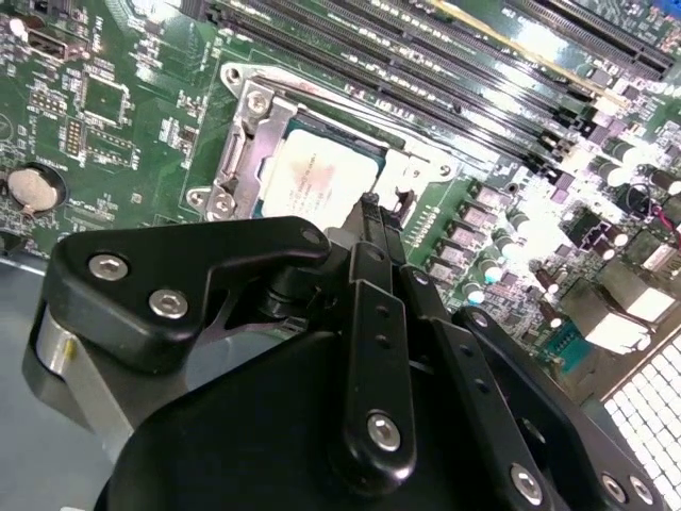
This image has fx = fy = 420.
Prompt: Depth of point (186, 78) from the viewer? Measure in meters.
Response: The depth is 0.163 m.

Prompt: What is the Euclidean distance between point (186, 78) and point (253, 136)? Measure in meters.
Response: About 0.033 m.

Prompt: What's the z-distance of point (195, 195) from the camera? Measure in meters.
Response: Roughly 0.188 m from the viewpoint.

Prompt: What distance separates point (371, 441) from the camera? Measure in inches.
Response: Approximately 2.4 in.

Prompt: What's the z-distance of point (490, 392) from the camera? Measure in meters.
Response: Close to 0.082 m.

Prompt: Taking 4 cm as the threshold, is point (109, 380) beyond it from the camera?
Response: Yes

